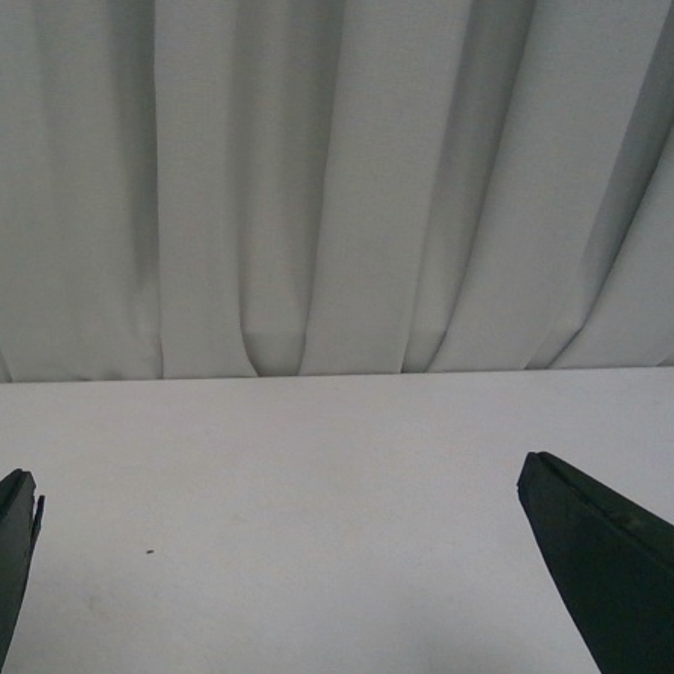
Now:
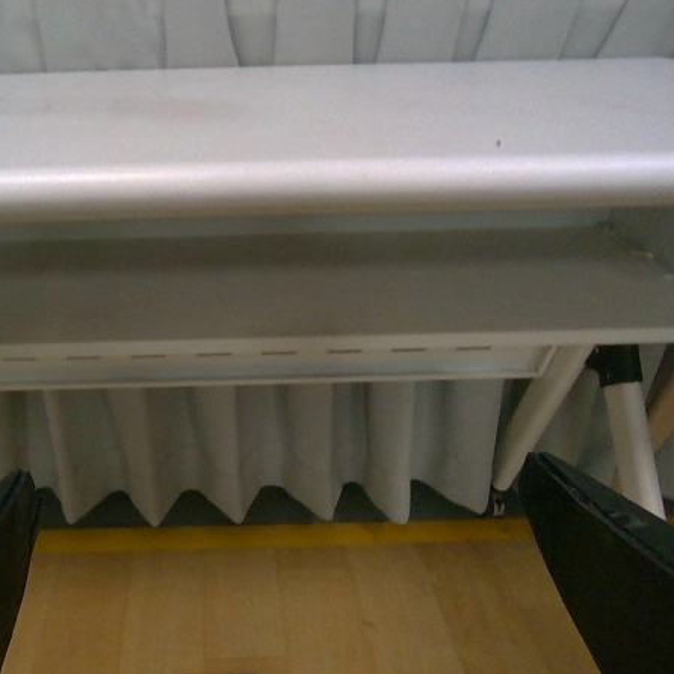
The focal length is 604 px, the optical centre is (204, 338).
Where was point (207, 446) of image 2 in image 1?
hidden
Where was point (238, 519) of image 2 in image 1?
hidden
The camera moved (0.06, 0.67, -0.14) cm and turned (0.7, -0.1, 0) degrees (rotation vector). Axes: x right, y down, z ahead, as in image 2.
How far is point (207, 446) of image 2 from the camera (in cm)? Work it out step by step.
Same point in image 1: hidden, so can't triangulate
Depth by eye ≈ 88.5 cm
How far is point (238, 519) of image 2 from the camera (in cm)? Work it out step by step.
Same point in image 1: hidden, so can't triangulate
Depth by eye ≈ 87.7 cm
